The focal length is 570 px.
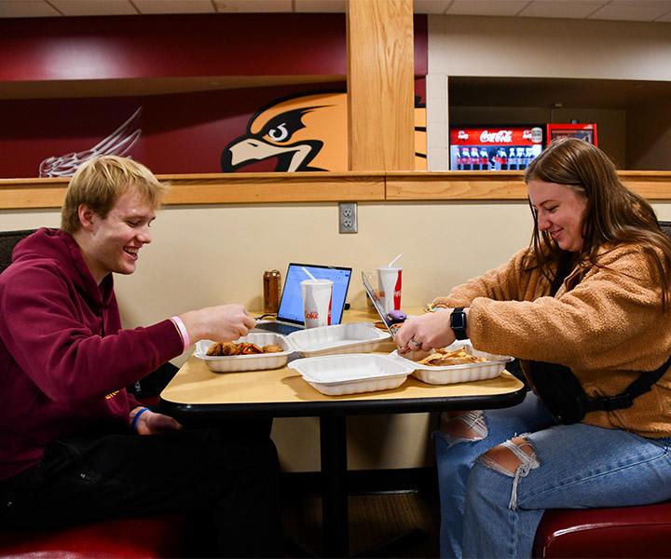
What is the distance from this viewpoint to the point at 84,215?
1.28m

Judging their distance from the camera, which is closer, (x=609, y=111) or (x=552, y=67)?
(x=552, y=67)

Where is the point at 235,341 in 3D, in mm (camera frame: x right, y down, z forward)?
(-245, 151, 1381)

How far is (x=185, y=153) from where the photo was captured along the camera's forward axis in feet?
18.2

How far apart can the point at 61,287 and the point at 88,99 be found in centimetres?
521

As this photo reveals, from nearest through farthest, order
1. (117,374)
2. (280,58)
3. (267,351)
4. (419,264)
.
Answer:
(117,374)
(267,351)
(419,264)
(280,58)

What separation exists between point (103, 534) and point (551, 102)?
6494 millimetres

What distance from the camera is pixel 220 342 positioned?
124cm

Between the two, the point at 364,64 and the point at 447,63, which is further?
the point at 447,63

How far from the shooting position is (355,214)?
2133 mm

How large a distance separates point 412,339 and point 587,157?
0.58 m

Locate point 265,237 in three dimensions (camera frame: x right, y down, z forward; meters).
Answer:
(-0.26, -0.16, 2.12)

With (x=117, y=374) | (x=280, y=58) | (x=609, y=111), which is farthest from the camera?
(x=609, y=111)

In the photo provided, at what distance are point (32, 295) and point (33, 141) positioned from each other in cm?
538

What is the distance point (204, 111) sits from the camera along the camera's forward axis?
5.50m

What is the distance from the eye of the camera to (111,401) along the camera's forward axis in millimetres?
1338

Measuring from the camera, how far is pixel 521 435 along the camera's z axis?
4.16 feet

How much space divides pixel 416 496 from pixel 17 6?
16.0ft

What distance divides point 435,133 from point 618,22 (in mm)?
2072

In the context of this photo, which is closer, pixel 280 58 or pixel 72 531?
pixel 72 531

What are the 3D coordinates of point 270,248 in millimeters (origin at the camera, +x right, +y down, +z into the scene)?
(-244, -118, 2133)

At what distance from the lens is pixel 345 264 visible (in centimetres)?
214

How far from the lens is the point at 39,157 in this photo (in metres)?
5.63
